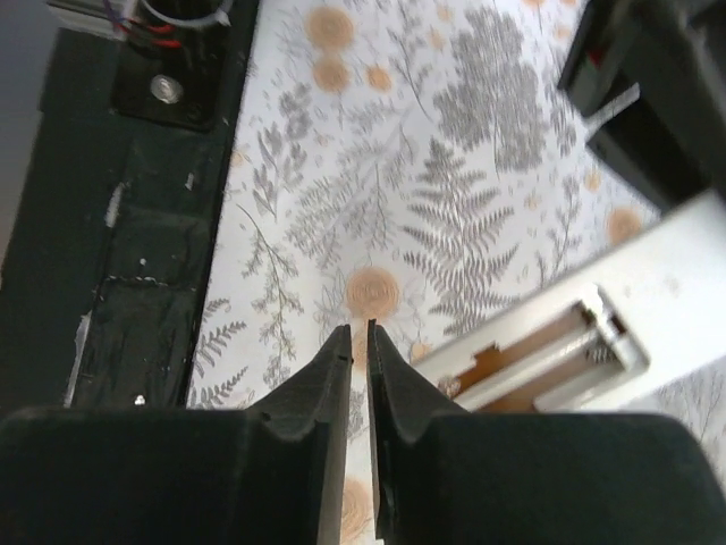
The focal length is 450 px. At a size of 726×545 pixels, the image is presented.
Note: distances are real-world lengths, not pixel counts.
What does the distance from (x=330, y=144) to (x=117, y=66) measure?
0.520ft

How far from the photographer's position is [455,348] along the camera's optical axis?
0.116 metres

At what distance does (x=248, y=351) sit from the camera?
0.299 m

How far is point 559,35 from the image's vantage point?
1.339 feet

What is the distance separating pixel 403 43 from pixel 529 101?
0.395 feet

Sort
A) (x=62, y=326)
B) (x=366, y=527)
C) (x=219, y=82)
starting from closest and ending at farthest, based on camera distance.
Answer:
1. (x=62, y=326)
2. (x=366, y=527)
3. (x=219, y=82)

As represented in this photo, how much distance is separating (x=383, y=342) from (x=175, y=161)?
254 mm

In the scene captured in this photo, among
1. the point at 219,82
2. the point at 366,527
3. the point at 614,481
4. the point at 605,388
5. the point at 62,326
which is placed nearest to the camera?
the point at 614,481

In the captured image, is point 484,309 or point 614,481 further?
point 484,309

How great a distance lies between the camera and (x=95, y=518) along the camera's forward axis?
0.097 ft

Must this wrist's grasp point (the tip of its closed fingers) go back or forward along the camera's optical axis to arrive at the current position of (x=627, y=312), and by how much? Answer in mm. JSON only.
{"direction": "back", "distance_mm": 42}

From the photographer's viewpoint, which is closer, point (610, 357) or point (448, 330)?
point (610, 357)

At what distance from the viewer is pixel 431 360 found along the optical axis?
119 mm

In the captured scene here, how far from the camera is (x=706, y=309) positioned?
104 millimetres

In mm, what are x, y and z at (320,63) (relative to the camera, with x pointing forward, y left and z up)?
(347, 34, 168)

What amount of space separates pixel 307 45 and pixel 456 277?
8.46 inches

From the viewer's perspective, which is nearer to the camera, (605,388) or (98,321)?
(605,388)

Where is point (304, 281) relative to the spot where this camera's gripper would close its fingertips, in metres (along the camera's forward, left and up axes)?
(0.166, 0.040, 0.017)

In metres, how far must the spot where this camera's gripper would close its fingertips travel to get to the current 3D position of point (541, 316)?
0.060

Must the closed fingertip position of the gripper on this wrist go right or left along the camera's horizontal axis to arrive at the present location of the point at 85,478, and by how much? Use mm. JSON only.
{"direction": "left", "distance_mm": 18}

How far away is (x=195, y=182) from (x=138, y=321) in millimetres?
103

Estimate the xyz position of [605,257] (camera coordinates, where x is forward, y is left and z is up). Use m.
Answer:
(0.110, -0.060, 0.005)

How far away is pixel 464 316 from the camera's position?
1.110 feet

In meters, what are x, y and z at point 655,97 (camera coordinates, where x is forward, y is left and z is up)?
(0.102, -0.067, 0.042)

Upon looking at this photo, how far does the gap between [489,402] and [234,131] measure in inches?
11.02

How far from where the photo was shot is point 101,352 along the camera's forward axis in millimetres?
280

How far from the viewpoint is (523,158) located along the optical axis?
37.5cm
